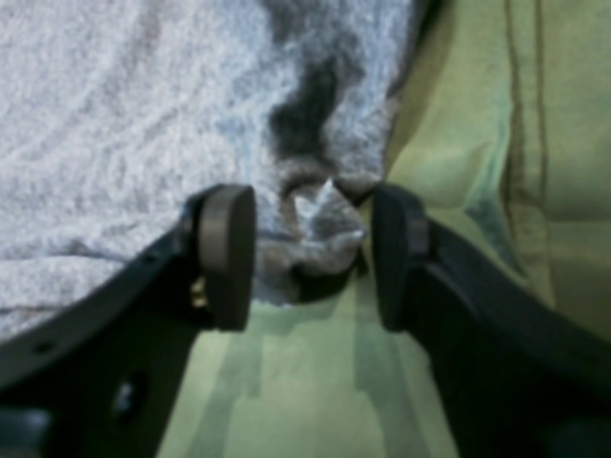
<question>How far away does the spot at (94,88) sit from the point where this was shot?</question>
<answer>Approximately 20.9 centimeters.</answer>
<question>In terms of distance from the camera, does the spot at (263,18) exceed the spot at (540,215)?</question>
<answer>Yes.</answer>
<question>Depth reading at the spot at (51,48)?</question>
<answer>Approximately 22.4 centimeters.</answer>
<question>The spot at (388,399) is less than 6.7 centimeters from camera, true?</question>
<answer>No.</answer>
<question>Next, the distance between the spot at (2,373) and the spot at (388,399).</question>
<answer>Approximately 13.3 centimeters.</answer>
